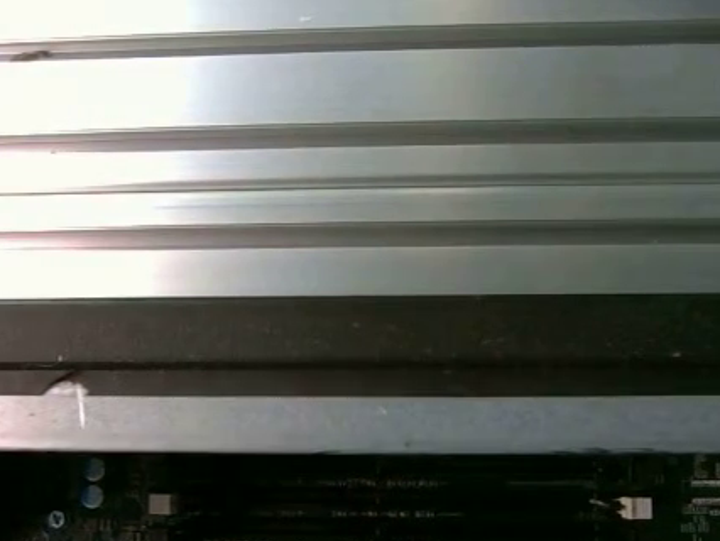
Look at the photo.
From the camera's viewpoint, is the spot at (22, 536) closer in than the spot at (480, 384)?
nope
Tell me the distance between the camera and the spot at (616, 519).
about 21 centimeters
Please report the distance between the lens and the spot at (467, 66).
about 27 centimeters
Work out whether the spot at (51, 271) or the spot at (87, 333) is the more distant one.
the spot at (51, 271)
From the spot at (467, 66), how far is the spot at (22, 536)?
about 24 centimeters
Find the depth of the spot at (685, 322).
about 8 centimeters
